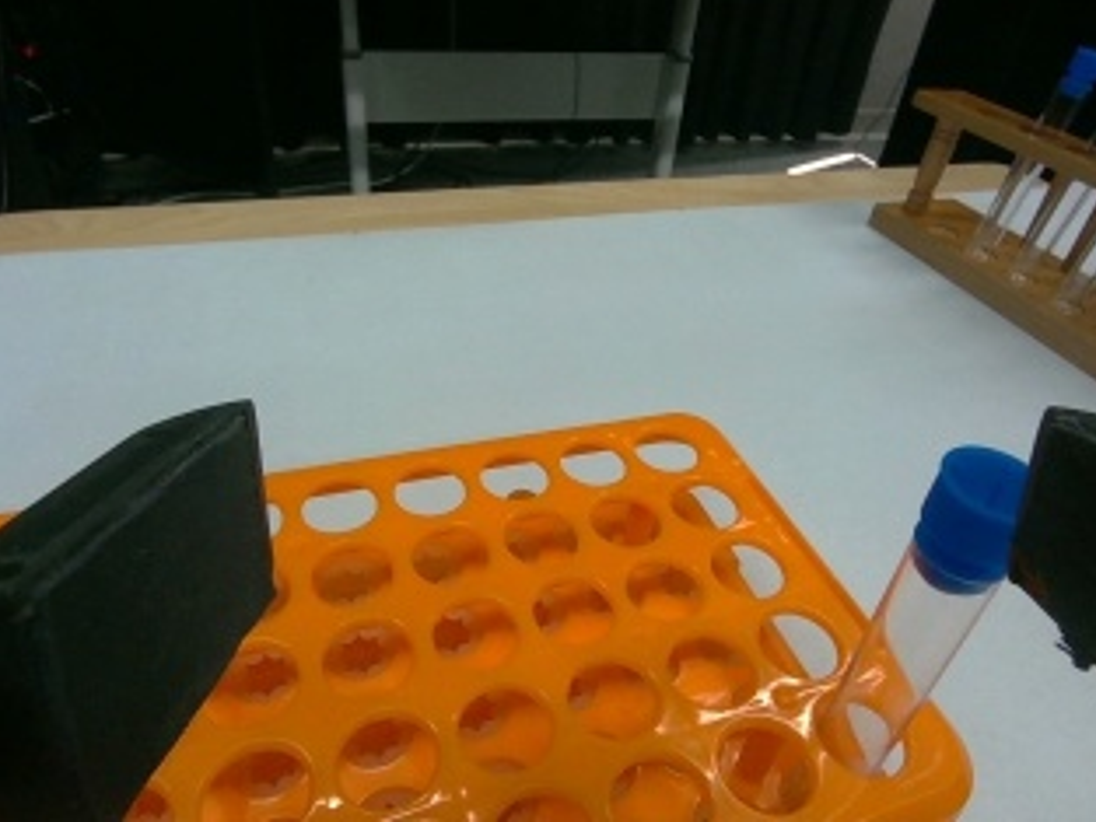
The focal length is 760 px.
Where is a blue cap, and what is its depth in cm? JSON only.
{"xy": [971, 505], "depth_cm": 10.6}
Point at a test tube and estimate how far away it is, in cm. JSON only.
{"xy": [1090, 61], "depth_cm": 36.7}
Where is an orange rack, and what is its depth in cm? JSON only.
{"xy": [548, 645], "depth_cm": 16.1}
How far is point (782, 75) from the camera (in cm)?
245.5
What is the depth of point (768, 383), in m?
0.336
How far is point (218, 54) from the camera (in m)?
1.479
